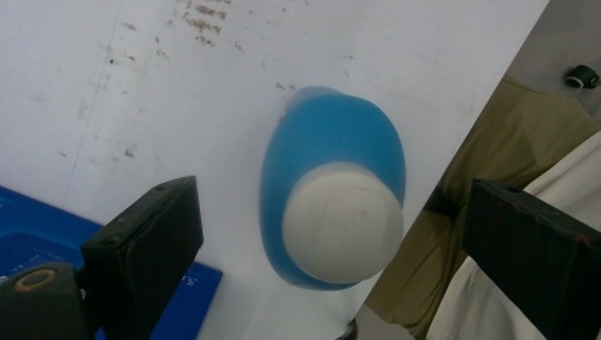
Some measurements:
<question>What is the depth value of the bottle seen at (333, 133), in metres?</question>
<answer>The camera is 0.096 m from the bottle seen at (333, 133).</answer>
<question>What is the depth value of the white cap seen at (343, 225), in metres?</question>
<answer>The camera is 0.077 m from the white cap seen at (343, 225).</answer>
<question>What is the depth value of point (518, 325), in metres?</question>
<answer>The camera is 0.310 m from point (518, 325).</answer>
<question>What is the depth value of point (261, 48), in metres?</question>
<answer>The camera is 0.245 m from point (261, 48).</answer>
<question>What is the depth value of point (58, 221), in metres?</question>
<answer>The camera is 0.260 m from point (58, 221).</answer>
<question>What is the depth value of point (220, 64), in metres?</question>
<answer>The camera is 0.247 m from point (220, 64).</answer>
